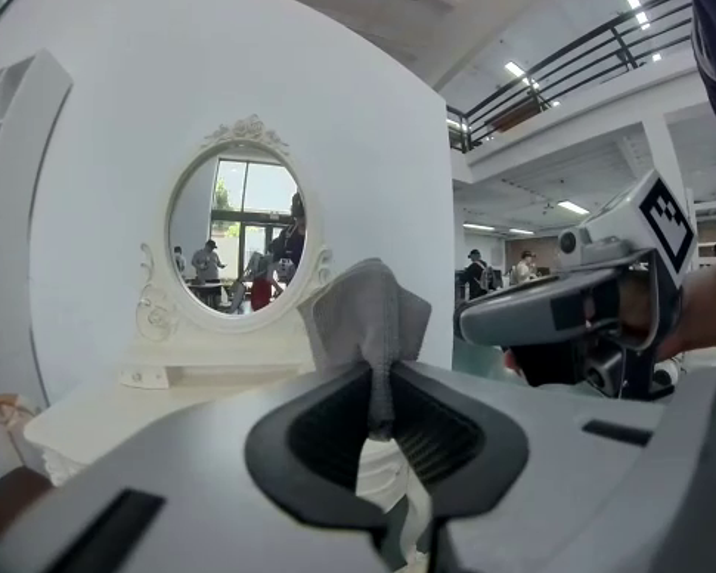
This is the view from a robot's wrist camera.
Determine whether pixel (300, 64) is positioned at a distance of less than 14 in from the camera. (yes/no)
no

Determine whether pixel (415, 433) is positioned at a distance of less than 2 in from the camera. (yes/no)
no

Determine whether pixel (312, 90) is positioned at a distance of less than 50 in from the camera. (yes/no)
yes

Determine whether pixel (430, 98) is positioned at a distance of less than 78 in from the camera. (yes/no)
yes

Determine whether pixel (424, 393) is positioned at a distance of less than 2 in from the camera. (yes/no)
no

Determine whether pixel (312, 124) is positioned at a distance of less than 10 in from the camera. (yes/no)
no

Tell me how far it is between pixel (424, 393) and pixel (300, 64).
approx. 42.8 in

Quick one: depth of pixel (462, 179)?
approx. 108.3 in

